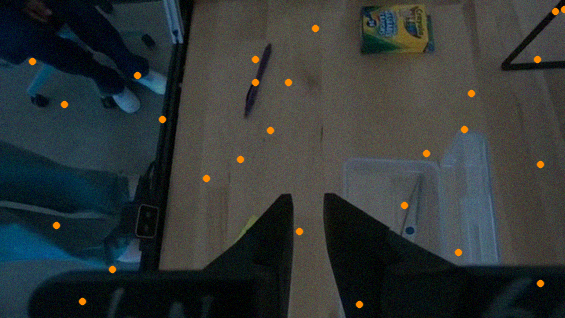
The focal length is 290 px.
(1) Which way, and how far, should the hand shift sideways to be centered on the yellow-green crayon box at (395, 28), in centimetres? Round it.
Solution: Probably 17 cm to the right.
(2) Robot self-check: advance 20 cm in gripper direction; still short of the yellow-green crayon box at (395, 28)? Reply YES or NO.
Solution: YES
